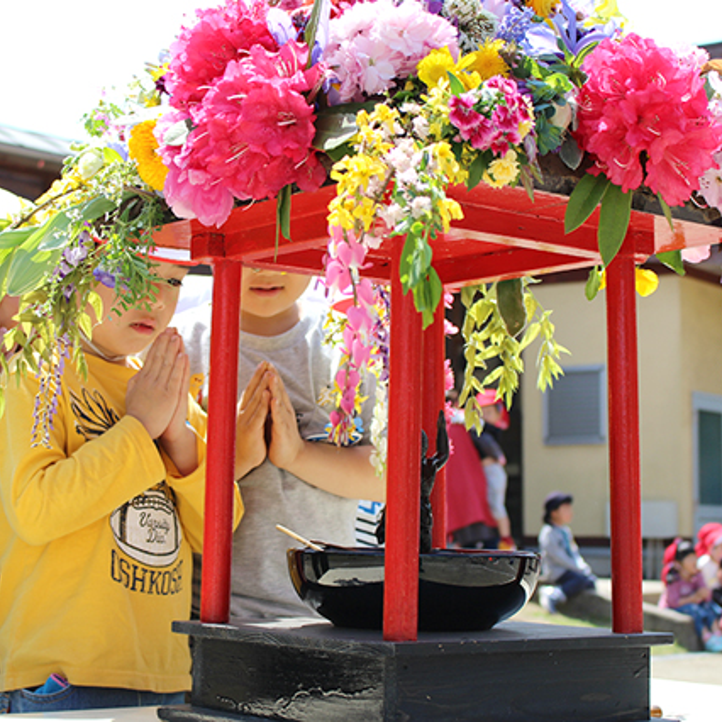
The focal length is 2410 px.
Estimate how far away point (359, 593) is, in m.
2.236
